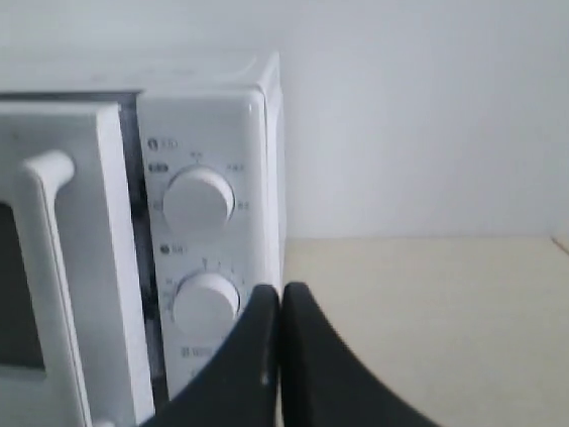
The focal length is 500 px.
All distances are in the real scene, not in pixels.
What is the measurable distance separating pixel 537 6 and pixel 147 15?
17.95 inches

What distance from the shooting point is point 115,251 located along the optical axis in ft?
1.069

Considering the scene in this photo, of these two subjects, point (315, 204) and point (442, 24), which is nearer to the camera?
point (442, 24)

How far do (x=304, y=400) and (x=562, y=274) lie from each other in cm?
63.4

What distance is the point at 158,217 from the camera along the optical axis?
0.343m

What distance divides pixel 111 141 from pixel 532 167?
0.548 m

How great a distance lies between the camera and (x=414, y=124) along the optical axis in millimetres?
631

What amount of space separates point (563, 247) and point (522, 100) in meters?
0.211

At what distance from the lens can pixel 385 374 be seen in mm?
458

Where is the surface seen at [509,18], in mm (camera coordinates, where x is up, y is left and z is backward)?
(227, -262, -573)

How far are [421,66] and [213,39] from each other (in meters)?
0.255

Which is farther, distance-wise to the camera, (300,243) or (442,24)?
(300,243)

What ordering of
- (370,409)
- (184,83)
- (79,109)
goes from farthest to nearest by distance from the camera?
(184,83)
(79,109)
(370,409)

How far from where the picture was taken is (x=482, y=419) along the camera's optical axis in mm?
408

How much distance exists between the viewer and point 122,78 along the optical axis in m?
0.387

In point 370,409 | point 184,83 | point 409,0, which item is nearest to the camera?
point 370,409

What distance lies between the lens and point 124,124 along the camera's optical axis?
0.324m

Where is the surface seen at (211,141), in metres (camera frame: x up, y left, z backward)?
(0.047, 0.048, -0.322)

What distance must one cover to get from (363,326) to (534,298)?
201mm

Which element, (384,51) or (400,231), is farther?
(400,231)

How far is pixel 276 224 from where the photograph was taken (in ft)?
1.388

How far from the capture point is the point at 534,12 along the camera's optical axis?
0.568 m

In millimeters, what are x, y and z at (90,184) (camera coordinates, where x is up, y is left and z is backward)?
(18, 118, -303)
